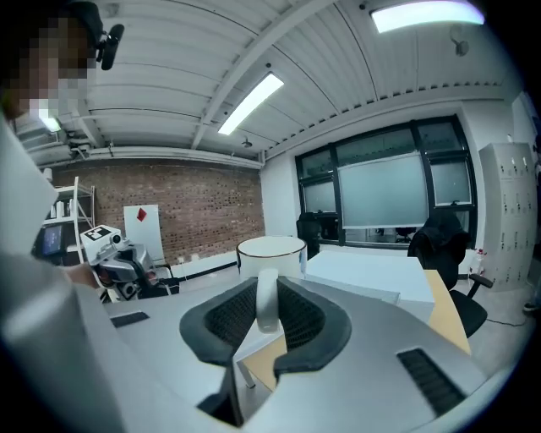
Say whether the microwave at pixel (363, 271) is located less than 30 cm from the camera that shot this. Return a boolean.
false
